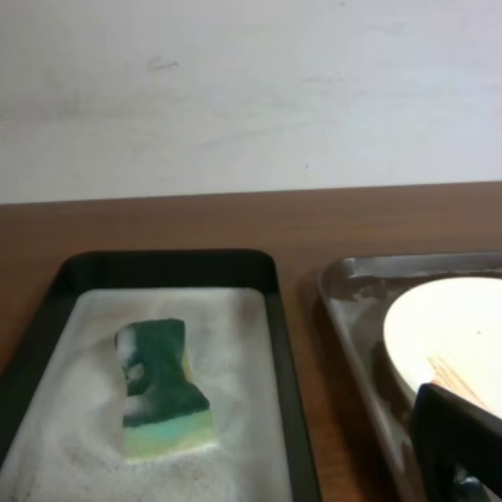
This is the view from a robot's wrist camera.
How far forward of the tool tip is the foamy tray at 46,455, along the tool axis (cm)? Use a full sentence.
For the fingertips to be even with the foamy tray at 46,455, the arm must advance 12.5 cm.

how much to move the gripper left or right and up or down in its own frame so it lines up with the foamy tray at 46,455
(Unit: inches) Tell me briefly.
It's 3.5 in left and 6.5 in down.

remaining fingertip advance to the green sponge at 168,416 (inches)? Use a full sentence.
The fingertips would draw level with the green sponge at 168,416 after a forward move of 5.0 in.

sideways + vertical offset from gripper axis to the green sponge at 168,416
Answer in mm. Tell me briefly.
Shift 13 mm left and 131 mm down.

